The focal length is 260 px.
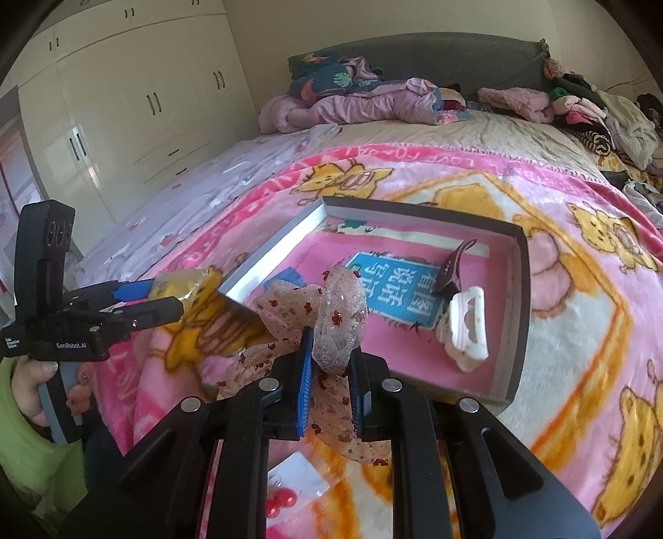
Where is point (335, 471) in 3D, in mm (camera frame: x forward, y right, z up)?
(148, 5, -148)

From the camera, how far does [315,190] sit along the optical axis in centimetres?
51.0

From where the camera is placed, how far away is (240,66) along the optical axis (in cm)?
202.3

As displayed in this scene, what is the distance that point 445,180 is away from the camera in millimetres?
439

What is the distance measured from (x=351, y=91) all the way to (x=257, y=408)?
1.467 m

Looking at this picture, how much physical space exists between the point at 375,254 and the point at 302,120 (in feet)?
4.231

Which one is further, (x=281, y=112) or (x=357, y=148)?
(x=281, y=112)

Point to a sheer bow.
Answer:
[339, 315]

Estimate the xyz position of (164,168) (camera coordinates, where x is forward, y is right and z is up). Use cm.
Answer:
(177.3, -146.2, 93.1)

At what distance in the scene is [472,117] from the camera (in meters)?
0.959

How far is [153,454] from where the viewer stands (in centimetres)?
4.2

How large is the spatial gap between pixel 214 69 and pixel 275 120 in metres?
1.483

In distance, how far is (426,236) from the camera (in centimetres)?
31.9

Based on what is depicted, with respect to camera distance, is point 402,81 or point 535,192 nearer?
point 535,192

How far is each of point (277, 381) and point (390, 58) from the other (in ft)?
7.016

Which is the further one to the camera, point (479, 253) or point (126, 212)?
point (126, 212)

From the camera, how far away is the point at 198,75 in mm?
1677

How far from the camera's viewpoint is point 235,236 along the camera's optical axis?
1.447 feet
